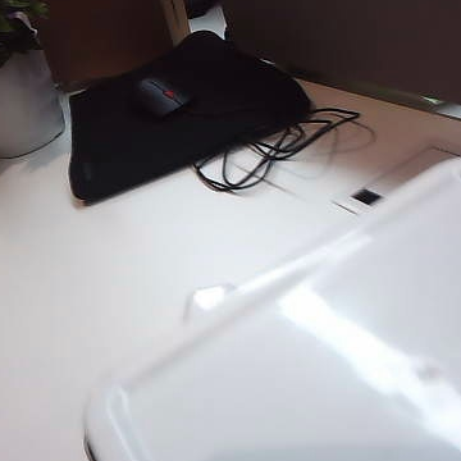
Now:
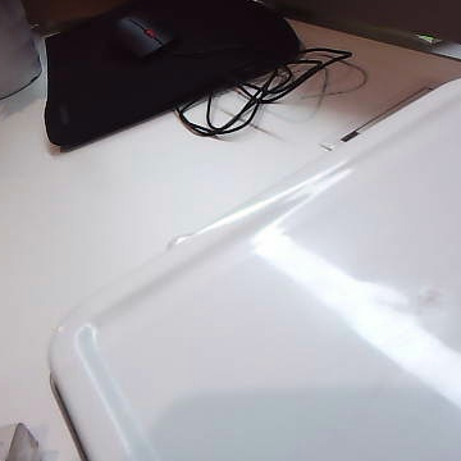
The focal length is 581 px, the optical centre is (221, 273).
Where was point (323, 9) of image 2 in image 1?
[333, 71]
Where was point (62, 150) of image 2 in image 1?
[85, 204]
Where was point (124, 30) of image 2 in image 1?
[145, 91]
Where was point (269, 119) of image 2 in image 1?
[282, 175]
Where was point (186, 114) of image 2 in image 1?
[203, 170]
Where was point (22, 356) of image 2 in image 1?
[46, 407]
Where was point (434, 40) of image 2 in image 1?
[438, 101]
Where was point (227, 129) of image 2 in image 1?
[242, 185]
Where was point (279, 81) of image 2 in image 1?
[291, 139]
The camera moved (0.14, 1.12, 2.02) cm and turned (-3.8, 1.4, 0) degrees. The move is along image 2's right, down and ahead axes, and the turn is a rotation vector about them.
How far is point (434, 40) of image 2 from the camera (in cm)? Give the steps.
Same point in image 1: (438, 101)
Lens distortion: small
With the camera's turn undone = (438, 101) rotated by (3.8, -1.4, 0) degrees = (427, 60)
Shift in y = 60 − 40 = 20 px
Pixels from centre = 60 − 273 = -213 px
Depth = (focal length × move down − pixels from centre × move ahead) / shift = (581 × 1.12 − (-213) × 2.02) / 20 = (650.72 − (-430.26)) / 20 = 1080.98 / 20 = 54.0 cm
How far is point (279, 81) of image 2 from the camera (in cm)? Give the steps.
Same point in image 1: (291, 139)
Lens distortion: small
With the camera's turn undone = (291, 139) rotated by (3.8, -1.4, 0) degrees = (278, 98)
Shift in y = 98 − 81 = 17 px
Pixels from centre = 98 − 273 = -175 px
Depth = (focal length × move down − pixels from centre × move ahead) / shift = (581 × 1.12 − (-175) × 2.02) / 17 = (650.72 − (-353.5)) / 17 = 1004.22 / 17 = 59.1 cm
